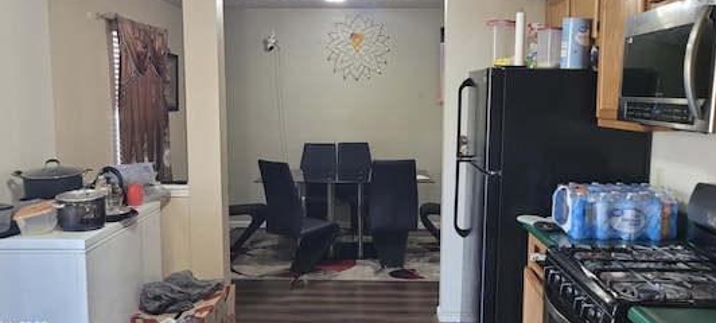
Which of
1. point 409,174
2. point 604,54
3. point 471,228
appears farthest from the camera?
point 409,174

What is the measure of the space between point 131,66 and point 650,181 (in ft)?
11.7

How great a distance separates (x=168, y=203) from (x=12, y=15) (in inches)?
49.5

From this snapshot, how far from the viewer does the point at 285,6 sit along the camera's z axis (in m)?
5.76

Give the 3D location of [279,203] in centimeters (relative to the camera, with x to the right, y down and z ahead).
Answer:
(-61, 33, 441)

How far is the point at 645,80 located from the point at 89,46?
133 inches

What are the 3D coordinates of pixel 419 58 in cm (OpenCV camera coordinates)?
(63, -107, 590)

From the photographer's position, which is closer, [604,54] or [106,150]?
[604,54]

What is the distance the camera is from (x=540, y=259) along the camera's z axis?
2.30m

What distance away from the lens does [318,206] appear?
547 cm

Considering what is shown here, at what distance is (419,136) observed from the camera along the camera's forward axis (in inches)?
236

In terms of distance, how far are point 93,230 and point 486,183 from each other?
1.73 m

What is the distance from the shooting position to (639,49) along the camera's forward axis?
6.22ft

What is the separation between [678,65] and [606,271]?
639mm

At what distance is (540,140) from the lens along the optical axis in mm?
2571

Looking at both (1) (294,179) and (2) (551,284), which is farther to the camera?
(1) (294,179)

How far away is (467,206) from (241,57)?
360 centimetres

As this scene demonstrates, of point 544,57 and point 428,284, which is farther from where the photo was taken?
point 428,284

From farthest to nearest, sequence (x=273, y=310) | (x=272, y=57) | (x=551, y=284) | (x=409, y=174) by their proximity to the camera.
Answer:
(x=272, y=57)
(x=409, y=174)
(x=273, y=310)
(x=551, y=284)

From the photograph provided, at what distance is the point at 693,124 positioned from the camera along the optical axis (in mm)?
1574

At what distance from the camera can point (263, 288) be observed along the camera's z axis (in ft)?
13.6

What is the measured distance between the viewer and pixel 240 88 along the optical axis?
599cm

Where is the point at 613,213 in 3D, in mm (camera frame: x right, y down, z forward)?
(954, 194, 2121)
